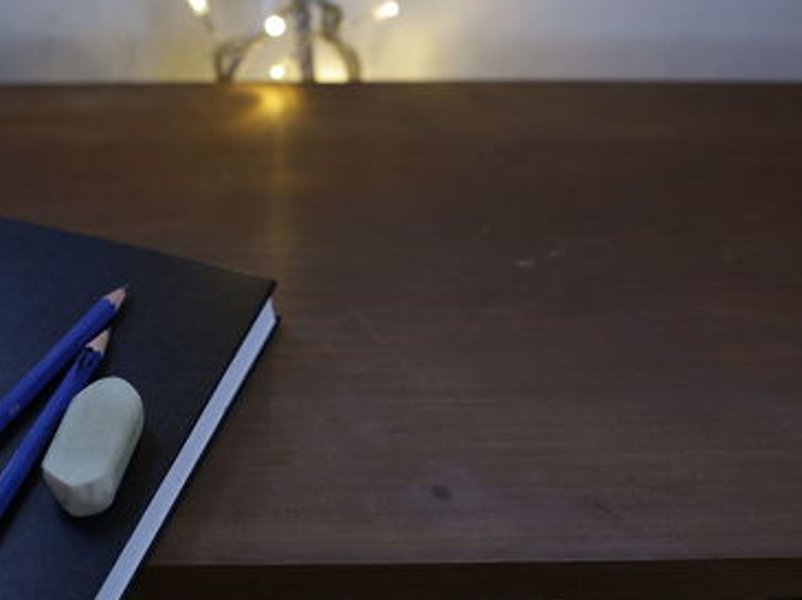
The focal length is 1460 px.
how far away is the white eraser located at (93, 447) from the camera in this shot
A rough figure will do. Approximately 50 cm.
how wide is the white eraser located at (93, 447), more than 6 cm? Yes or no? no
